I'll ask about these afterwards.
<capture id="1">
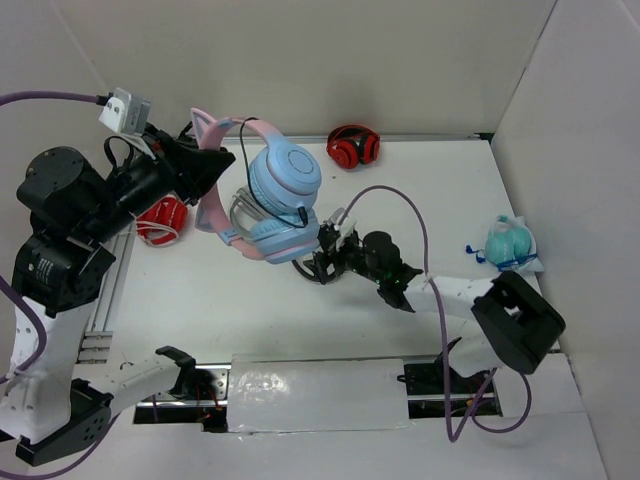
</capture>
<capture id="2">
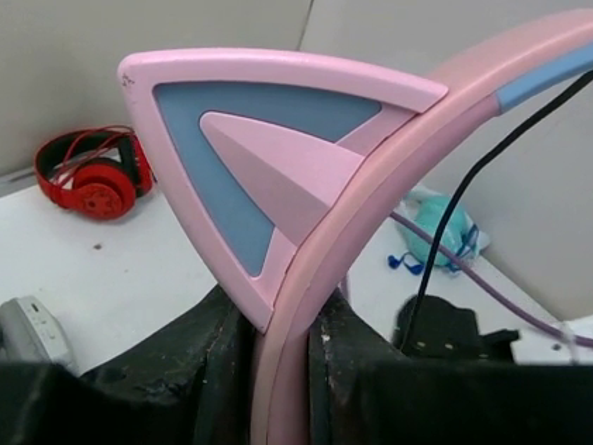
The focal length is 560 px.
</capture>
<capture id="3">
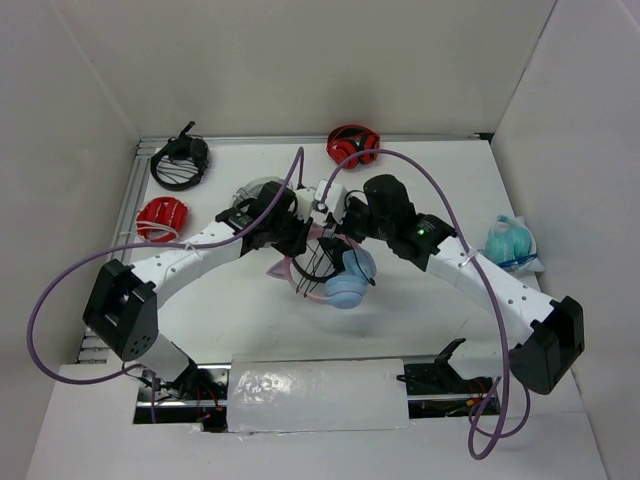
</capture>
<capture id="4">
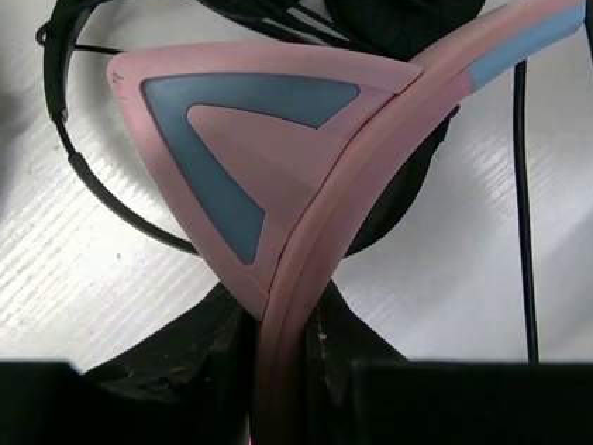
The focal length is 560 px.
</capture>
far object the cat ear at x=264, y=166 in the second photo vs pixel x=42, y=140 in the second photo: Pixel x=42, y=140 in the second photo
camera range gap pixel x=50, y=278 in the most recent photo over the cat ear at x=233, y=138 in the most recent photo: 0.16 meters
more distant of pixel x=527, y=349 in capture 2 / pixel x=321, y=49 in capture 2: Pixel x=321, y=49 in capture 2
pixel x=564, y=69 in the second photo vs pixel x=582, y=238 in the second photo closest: Pixel x=564, y=69 in the second photo
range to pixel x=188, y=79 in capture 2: 0.09 meters
